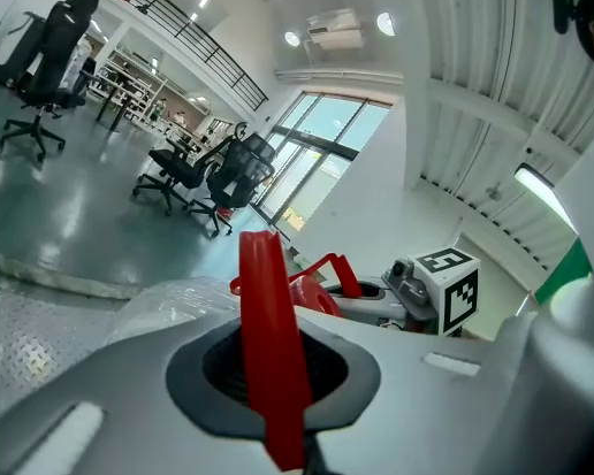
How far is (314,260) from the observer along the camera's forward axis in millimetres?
3437

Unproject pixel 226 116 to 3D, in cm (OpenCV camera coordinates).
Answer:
(-260.5, -467.7, 538.3)

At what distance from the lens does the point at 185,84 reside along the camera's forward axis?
12.230ft

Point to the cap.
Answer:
(312,296)

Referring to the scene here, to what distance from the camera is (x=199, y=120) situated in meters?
5.106

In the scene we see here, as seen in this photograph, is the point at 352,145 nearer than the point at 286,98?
Yes

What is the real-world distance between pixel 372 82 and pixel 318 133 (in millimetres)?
2119

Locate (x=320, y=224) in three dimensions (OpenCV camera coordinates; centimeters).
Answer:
(48.3, -25.5, 354.8)

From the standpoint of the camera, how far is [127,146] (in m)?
1.675

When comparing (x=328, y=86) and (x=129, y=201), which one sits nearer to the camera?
(x=129, y=201)

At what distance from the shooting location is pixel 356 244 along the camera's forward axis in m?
3.153

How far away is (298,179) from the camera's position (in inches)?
176.66

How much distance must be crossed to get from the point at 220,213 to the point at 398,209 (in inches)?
118.15

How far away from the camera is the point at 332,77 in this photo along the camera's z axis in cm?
416.0

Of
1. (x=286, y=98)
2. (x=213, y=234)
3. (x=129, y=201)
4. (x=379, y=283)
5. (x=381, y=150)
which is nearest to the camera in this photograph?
(x=379, y=283)

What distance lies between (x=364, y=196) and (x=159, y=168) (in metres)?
3.643

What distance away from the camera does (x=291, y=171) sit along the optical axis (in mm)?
4656

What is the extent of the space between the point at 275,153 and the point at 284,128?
454.1cm
